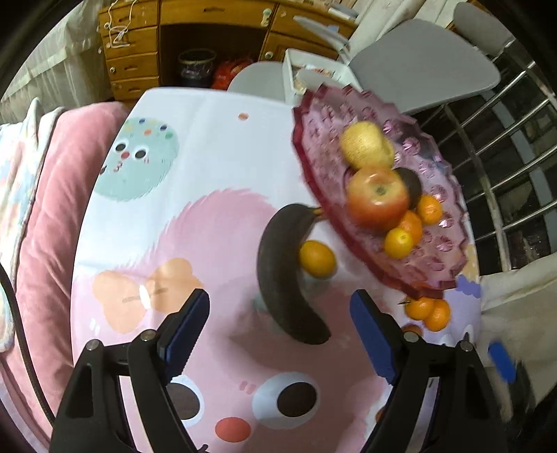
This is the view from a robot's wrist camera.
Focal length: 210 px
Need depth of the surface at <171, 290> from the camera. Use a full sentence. The estimated depth of the surface at <171, 290> from the camera is 16.5 centimetres.
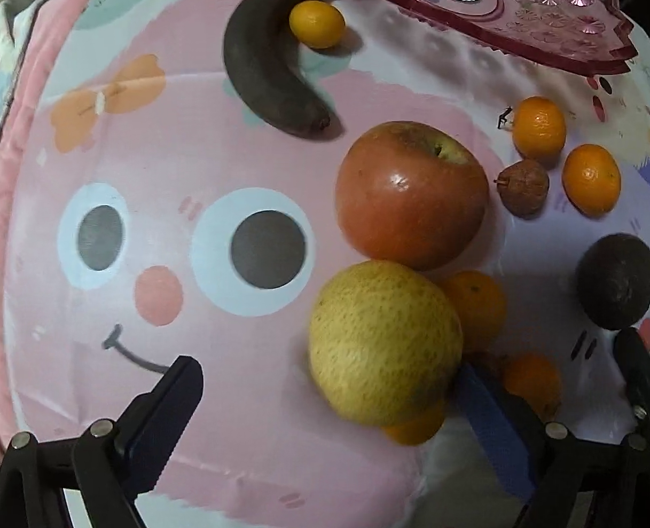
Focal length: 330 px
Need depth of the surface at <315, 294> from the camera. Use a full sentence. The estimated depth of the surface at <315, 294> from the camera is 17.2 centimetres.
